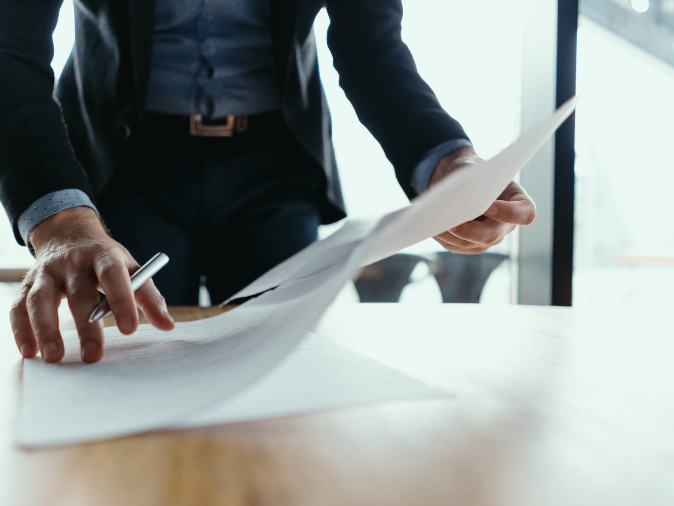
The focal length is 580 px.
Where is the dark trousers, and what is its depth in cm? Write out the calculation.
Position in the image: (213, 203)
Edges: (100, 213), (321, 194)
Size in the image = √((321 - 100)² + (213 - 194)²) = 222 px
Physical size ≈ 38.0 cm
Distance = focal length × physical size / size in the image = 580 × 38.0 / 222 = 99.3 cm
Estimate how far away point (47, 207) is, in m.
0.615
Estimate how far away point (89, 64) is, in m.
0.907
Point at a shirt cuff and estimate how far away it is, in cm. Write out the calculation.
Position in the image: (50, 209)
Edges: (16, 225), (84, 192)
Size in the image = √((84 - 16)² + (225 - 192)²) = 76 px
Physical size ≈ 8.0 cm
Distance = focal length × physical size / size in the image = 580 × 8.0 / 76 = 61.1 cm
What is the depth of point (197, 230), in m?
1.003
